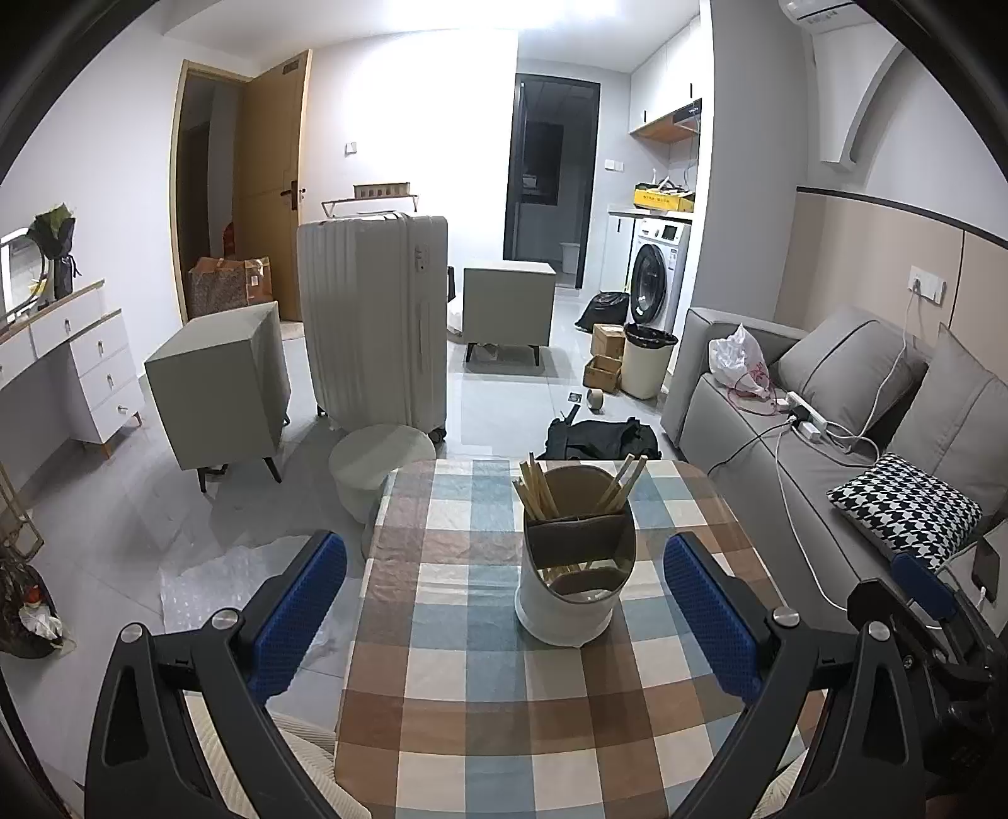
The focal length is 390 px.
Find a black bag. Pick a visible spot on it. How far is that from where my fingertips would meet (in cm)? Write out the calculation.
Where the fingertips would meet: at (502, 531), depth ≈ 13.1 cm
Black bag: at (589, 439), depth ≈ 126.4 cm
Ahead = object depth − fingertip depth = 126.4 − 13.1 = 113.3 cm
Right of the fingertips ≈ 28.8 cm
Down from the fingertips ≈ -0.3 cm
Distance = √(ahead² + right² + down²) = √(113.3² + 28.8² + (-0.3)²) = 116.9 cm
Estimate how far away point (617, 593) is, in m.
0.345
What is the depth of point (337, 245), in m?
0.863
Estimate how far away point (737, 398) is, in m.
0.985
